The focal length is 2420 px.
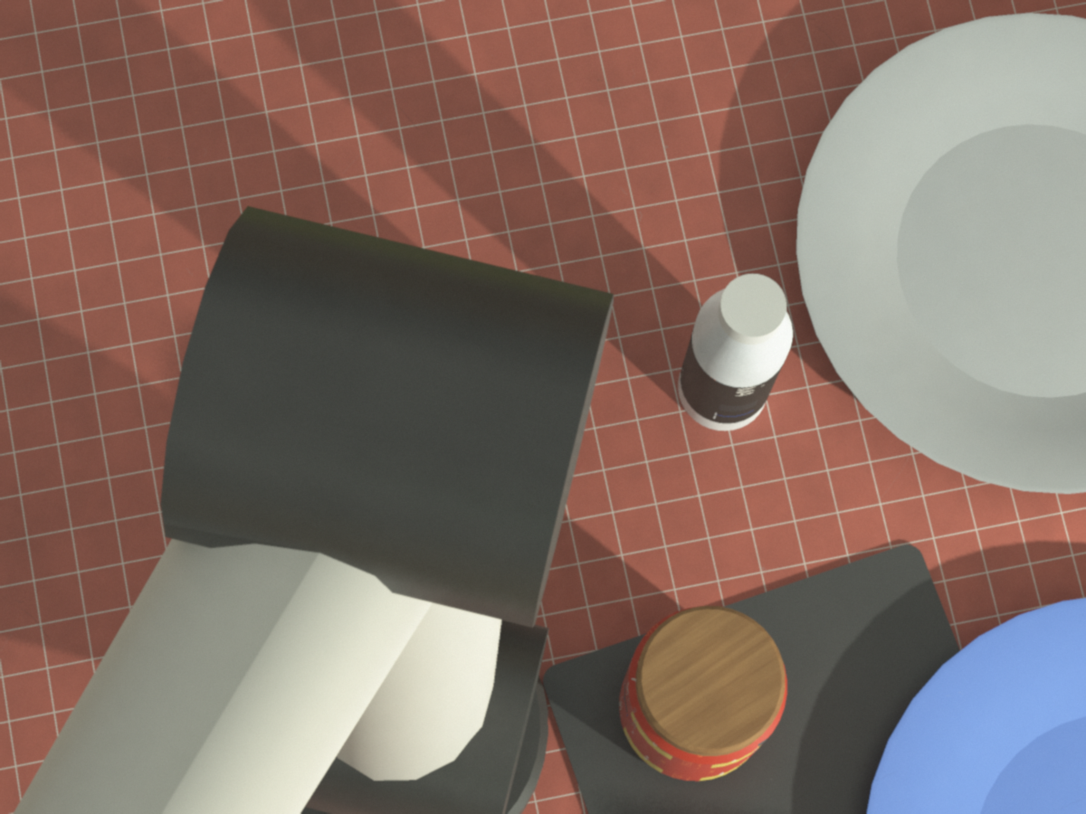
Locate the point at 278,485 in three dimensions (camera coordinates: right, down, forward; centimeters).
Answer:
(-7.6, 2.3, 69.6)

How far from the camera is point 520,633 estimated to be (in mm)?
1083

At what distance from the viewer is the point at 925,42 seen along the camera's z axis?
4.144 ft

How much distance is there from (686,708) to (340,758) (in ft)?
0.521

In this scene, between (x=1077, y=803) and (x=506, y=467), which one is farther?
(x=1077, y=803)

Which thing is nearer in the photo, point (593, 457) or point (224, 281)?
point (224, 281)

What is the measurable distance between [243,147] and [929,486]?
0.396 metres

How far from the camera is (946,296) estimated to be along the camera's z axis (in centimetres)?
124.9

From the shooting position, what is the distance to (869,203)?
1255 mm

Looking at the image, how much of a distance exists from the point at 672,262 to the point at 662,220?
0.078 ft

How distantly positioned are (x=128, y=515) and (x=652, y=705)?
0.297m

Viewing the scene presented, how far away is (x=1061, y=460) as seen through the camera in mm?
1215

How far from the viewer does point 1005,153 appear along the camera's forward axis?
1.269m

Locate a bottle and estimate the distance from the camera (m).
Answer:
[735, 353], 1.119 m

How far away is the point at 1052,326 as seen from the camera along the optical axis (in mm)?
1246

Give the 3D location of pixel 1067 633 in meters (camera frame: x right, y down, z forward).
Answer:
(0.259, 0.112, 1.191)

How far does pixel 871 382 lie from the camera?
4.003 feet

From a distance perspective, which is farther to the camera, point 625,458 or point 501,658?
point 625,458
